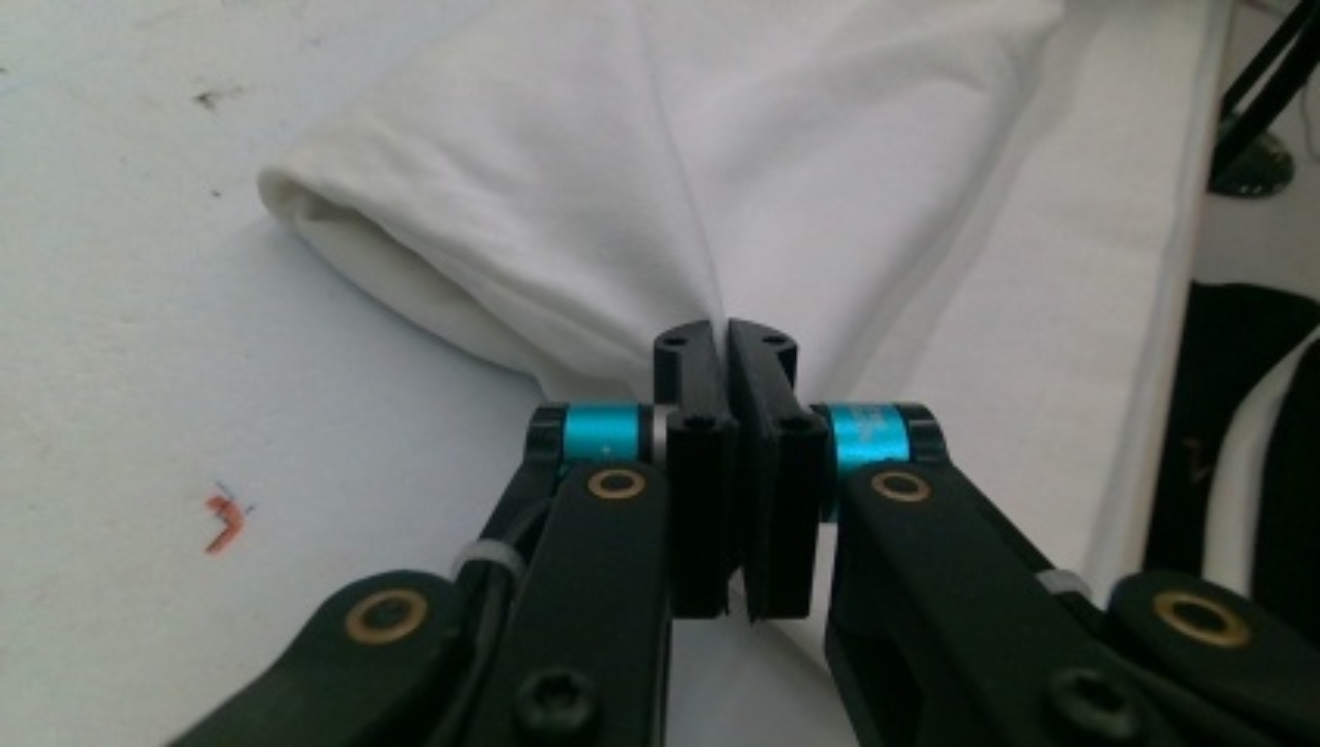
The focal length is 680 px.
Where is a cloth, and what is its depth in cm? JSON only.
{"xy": [633, 166], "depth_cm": 14.1}
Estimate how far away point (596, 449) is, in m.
0.087
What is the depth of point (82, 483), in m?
0.123
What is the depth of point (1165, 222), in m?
0.208
